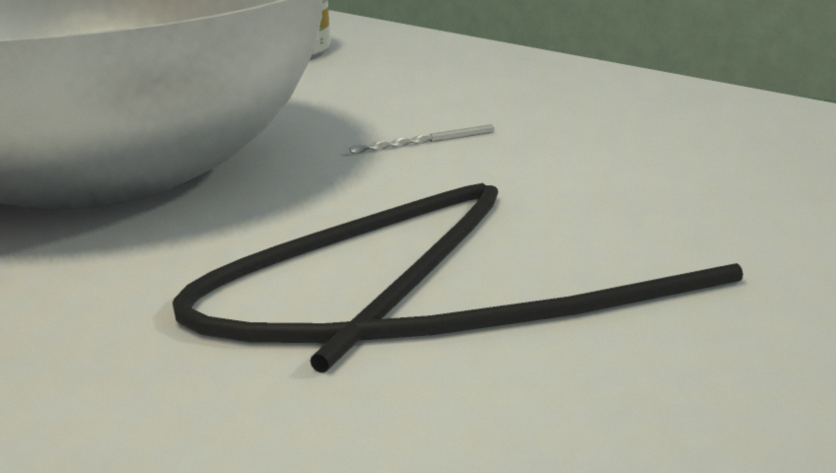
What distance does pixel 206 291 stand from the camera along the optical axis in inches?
11.12

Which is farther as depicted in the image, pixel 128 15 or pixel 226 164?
pixel 128 15

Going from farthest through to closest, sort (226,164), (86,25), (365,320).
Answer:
(86,25)
(226,164)
(365,320)

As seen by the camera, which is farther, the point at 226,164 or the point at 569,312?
the point at 226,164

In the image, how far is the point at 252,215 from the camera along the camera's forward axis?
0.343m

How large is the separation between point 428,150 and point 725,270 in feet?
0.517

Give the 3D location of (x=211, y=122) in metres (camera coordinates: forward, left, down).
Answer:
(0.328, 0.067, -0.037)

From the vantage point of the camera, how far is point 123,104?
30.2 centimetres

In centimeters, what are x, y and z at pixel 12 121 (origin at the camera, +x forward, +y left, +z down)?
(29.6, 11.9, -3.4)

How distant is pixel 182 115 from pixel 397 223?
76 mm

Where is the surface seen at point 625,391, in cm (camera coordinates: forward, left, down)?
(22.8, -4.7, 3.5)

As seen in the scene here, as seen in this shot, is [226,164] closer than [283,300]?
No

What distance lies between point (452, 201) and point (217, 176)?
0.098 m

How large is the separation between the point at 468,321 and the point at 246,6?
0.770 feet

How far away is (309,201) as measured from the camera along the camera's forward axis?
35.4 cm

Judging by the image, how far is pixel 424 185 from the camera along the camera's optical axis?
1.196 ft

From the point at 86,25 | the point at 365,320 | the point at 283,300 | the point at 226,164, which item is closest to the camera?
the point at 365,320

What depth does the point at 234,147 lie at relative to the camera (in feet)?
1.168

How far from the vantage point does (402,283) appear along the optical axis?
276mm

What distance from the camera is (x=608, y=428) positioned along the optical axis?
21.5 cm

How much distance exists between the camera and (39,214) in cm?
35.3

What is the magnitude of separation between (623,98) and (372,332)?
0.837ft

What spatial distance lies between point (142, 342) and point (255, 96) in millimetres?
108
